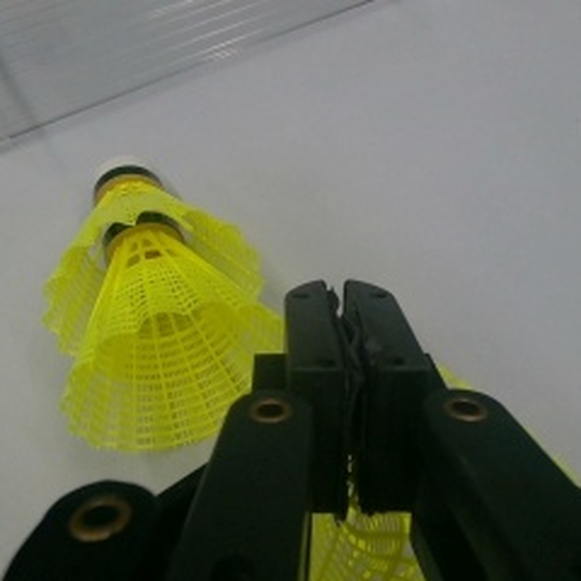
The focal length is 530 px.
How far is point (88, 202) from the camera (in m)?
0.214
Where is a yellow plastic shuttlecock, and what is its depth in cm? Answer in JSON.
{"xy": [134, 323], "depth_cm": 14.2}
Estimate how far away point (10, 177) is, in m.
0.220
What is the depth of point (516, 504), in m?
0.055
